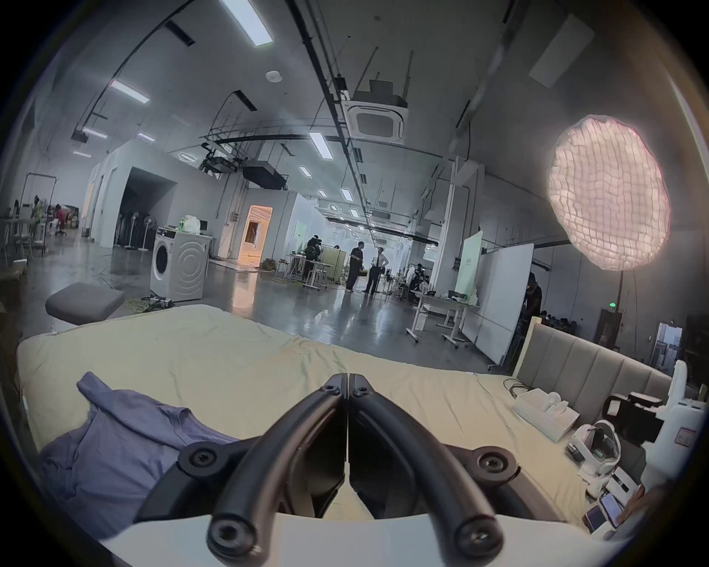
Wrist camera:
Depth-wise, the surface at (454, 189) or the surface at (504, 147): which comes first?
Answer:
The surface at (504, 147)
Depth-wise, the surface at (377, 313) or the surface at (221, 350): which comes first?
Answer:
The surface at (221, 350)
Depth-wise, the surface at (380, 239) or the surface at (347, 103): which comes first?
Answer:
The surface at (347, 103)
